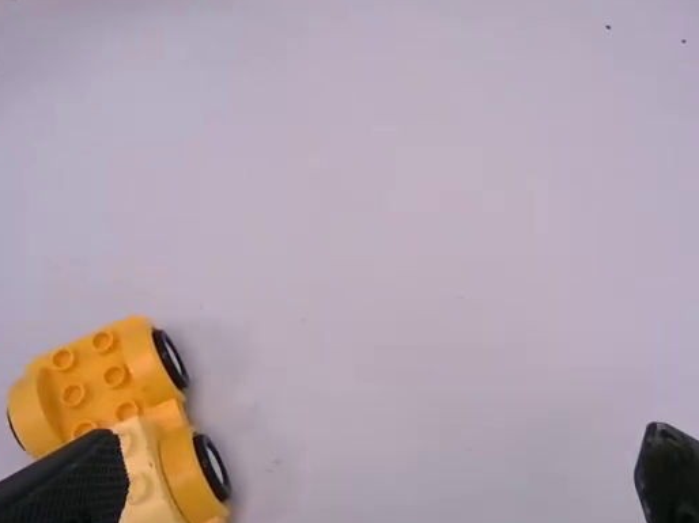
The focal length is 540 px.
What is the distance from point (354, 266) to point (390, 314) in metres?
0.030

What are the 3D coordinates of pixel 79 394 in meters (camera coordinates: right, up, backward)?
(-0.103, -0.051, -0.207)

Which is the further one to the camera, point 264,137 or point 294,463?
point 264,137

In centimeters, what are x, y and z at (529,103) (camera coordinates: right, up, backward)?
(10.4, 9.1, -30.3)

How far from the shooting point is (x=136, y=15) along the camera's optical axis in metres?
0.340

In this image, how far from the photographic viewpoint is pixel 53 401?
0.205 meters

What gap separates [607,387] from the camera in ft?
0.744

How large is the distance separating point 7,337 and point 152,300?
6.4 cm

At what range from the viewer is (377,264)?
257 mm

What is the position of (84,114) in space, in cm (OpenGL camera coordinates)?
(-14.7, 8.2, -30.3)

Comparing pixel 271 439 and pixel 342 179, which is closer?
pixel 271 439

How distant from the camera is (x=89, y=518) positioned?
0.286ft

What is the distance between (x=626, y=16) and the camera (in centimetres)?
33.8

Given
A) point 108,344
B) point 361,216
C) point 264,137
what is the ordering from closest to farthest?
point 108,344
point 361,216
point 264,137

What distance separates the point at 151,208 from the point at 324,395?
5.14 inches

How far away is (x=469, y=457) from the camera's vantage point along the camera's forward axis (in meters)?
0.215

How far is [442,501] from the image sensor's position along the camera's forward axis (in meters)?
0.208

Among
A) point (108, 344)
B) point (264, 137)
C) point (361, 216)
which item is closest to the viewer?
point (108, 344)

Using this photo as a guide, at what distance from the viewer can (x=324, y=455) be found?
0.712ft

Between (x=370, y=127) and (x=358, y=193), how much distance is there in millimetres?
45

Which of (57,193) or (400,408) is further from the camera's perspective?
(57,193)

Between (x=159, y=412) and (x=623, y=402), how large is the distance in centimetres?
19.1

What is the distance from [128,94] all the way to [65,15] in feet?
0.278
